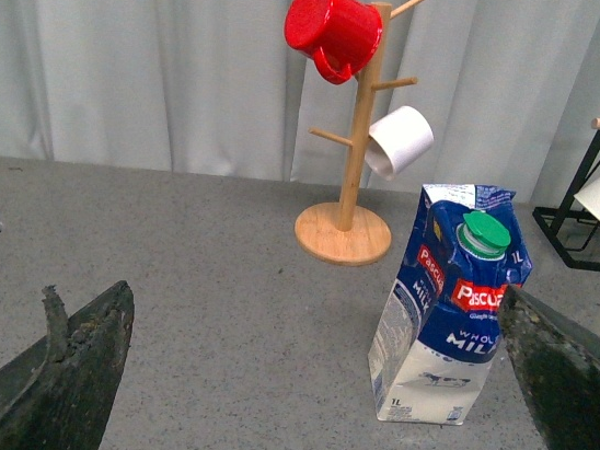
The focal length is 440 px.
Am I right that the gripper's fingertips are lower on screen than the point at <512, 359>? No.
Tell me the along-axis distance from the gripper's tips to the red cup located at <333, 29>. About 35 centimeters.
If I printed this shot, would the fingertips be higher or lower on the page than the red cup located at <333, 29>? In the shot, the fingertips appear lower than the red cup located at <333, 29>.
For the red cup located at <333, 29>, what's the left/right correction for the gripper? For the red cup located at <333, 29>: 5 centimeters right.
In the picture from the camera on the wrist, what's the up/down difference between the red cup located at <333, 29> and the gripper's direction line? Nudge it 2 centimeters up.
